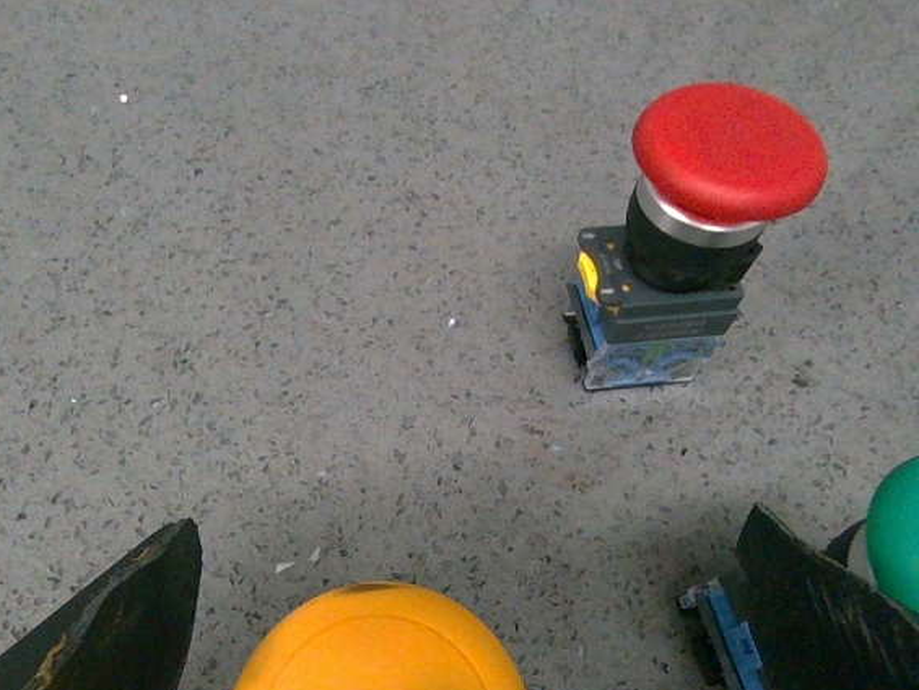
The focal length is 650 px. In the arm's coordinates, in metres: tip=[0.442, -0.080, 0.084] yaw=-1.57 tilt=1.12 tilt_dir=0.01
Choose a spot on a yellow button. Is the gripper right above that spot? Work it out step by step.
Yellow button: pixel (383, 682)
Going straight down, the gripper lands at: (433, 635)
Error right in the picture: about -0.011 m
Error up in the picture: about -0.025 m
Picture right, in the arm's axes = (cos(yaw), sin(yaw)) = (cos(-1.57), sin(-1.57)) = (0.001, -1.000)
Picture up, in the arm's axes = (-sin(yaw), cos(yaw)) = (1.000, 0.001)
Move = error right * picture right + error up * picture up = -0.011 * (0.001, -1.000) + (-0.025) * (1.000, 0.001) = (-0.025, 0.011) m
Goal = tip + move = (0.442, -0.080) + (-0.025, 0.011) = (0.417, -0.069) m
Length of the move = sqrt((-0.025)^2 + 0.011^2) = 0.027 m
Lined up (within 0.02 m)? 0.027 >= 0.02, so no
